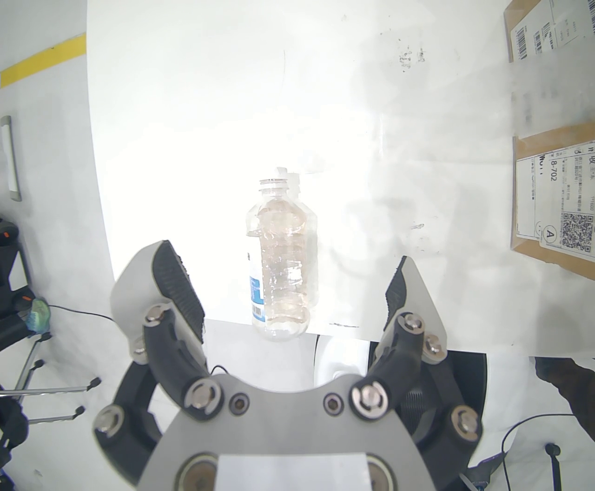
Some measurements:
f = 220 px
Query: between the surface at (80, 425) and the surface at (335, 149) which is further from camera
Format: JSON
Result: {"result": "surface at (80, 425)"}
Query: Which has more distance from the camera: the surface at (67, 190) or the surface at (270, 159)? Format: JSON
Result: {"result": "surface at (67, 190)"}
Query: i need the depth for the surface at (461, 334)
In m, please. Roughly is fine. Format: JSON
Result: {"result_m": 0.25}
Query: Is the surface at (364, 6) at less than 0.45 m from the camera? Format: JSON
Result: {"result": true}
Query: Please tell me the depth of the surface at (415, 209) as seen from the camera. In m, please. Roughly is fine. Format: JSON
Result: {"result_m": 0.23}
